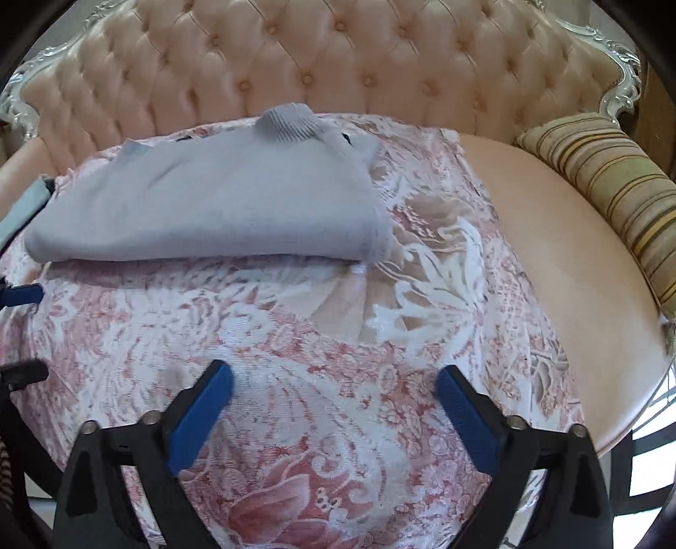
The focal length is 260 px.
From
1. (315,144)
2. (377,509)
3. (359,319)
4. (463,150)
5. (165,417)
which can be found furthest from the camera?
(463,150)

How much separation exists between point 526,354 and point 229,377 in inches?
7.14

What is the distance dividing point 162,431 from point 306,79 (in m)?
0.621

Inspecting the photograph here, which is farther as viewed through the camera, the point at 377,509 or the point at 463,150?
the point at 463,150

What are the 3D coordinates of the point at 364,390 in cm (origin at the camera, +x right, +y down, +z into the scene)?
(1.6, 4.9, 12.1)

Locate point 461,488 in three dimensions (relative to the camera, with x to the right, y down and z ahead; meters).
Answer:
(0.071, 0.109, 0.099)

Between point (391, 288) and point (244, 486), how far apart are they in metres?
0.136

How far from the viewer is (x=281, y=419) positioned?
0.112 meters

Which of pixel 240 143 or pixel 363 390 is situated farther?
pixel 240 143

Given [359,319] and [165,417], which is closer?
[165,417]

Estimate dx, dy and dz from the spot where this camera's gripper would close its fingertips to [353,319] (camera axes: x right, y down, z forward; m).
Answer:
(0.010, -0.021, 0.012)

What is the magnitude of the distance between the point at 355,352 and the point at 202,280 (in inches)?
4.10

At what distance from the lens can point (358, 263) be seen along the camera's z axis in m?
0.163

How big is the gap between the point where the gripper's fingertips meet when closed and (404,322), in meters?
0.045

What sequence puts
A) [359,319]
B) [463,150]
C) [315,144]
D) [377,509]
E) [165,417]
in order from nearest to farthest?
1. [165,417]
2. [377,509]
3. [359,319]
4. [315,144]
5. [463,150]

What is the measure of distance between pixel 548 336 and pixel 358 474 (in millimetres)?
171

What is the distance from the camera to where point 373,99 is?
462mm

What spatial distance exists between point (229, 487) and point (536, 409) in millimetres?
184

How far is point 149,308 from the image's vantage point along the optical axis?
140 mm

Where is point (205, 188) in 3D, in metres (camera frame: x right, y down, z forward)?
(-0.092, -0.074, 0.163)

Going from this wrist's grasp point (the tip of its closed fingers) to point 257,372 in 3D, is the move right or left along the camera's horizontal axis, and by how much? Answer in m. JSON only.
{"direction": "left", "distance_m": 0.039}

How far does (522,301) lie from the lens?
16.6 cm

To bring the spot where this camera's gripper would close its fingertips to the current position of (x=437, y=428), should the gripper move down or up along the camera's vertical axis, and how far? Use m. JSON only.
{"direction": "down", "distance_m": 0.032}

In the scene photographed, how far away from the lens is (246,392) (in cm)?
11.7

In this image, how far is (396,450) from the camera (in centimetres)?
10.6

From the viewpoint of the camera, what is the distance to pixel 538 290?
0.588ft

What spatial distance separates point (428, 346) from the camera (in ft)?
0.436
